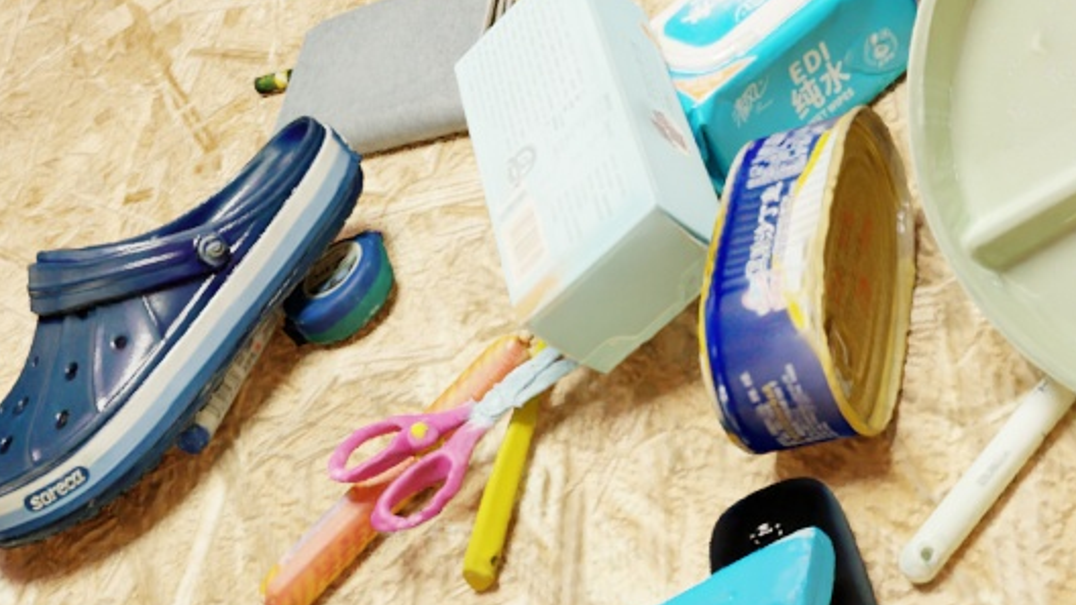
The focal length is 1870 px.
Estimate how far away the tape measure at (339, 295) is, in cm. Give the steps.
Endpoints: (384, 237), (294, 341)
Physical size ≈ 6.4 cm
Size in pixels = √((384 − 294)² + (341 − 237)²) = 138 px
Depth = focal length × physical size / size in pixels = 1870 × 6.4 / 138 = 86.7 cm
